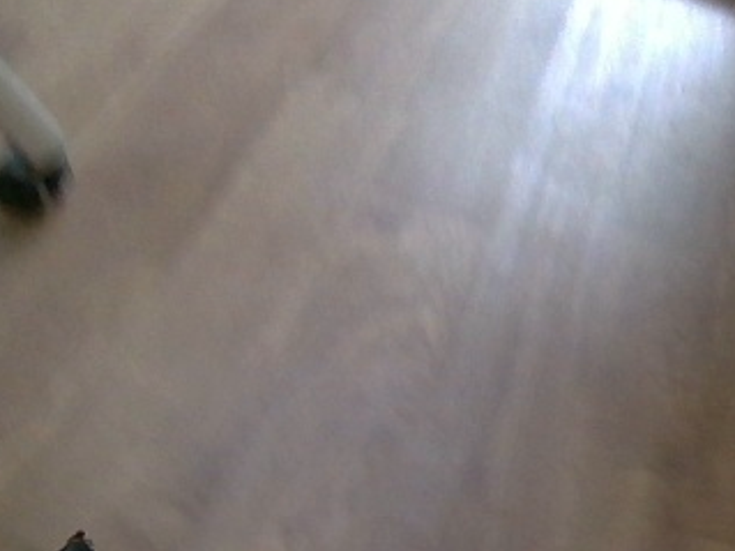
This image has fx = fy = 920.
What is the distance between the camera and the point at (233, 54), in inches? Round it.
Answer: 35
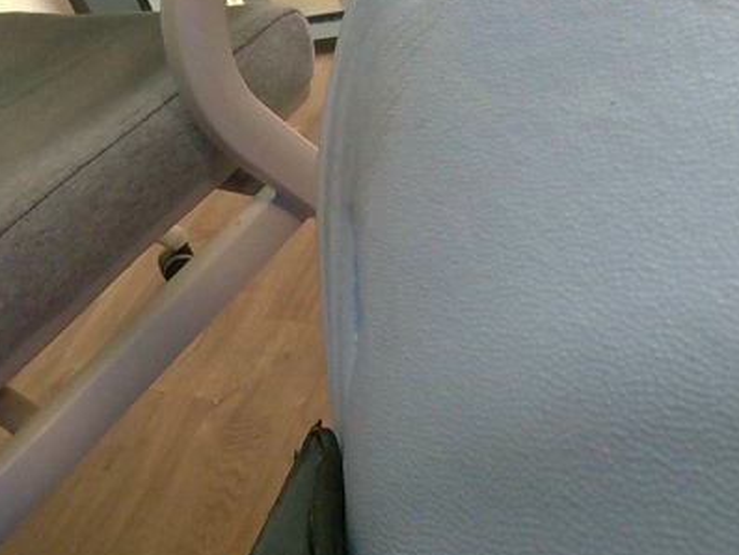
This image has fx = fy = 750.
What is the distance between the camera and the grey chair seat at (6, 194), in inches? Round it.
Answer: 12
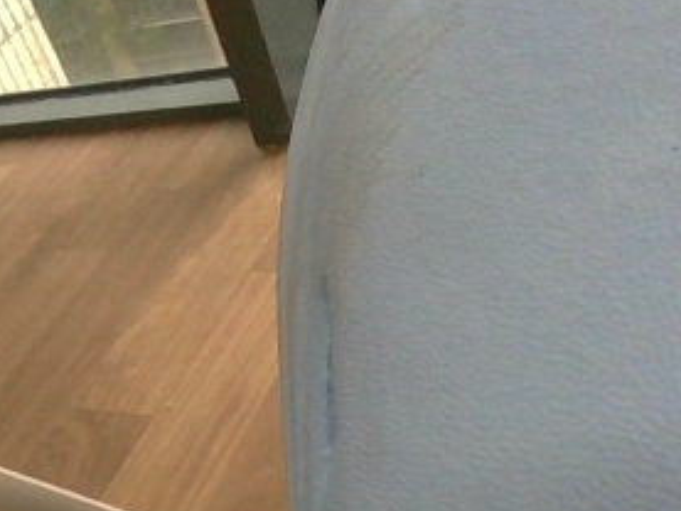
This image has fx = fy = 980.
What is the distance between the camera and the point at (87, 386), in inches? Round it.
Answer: 39
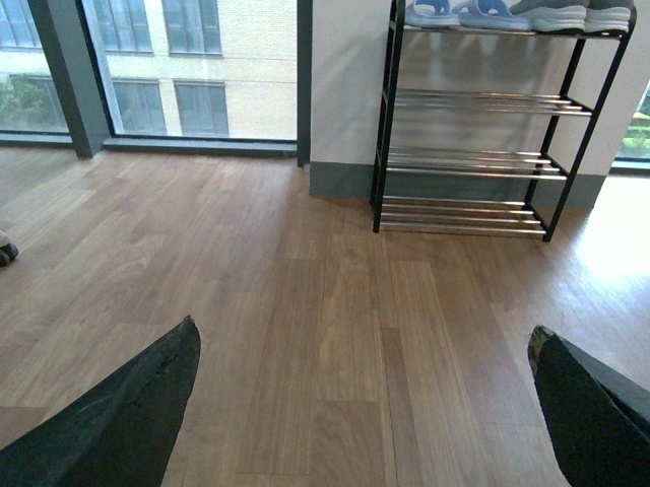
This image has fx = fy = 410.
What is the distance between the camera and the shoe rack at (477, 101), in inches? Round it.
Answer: 44
